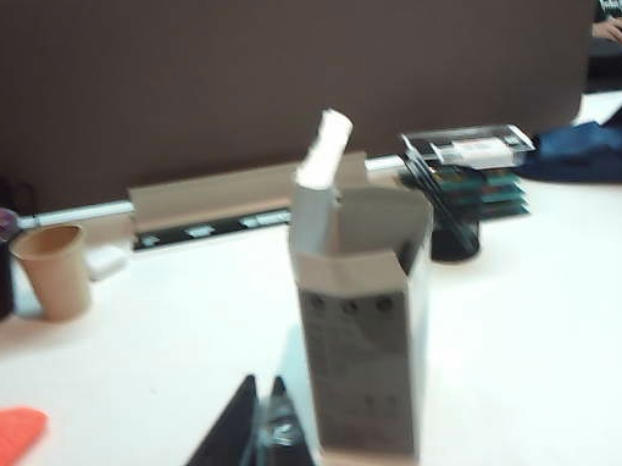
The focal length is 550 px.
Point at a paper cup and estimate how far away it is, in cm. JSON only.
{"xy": [50, 253], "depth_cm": 64.2}
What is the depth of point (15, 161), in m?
0.805
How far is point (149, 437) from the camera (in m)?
0.472
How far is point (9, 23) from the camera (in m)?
0.734
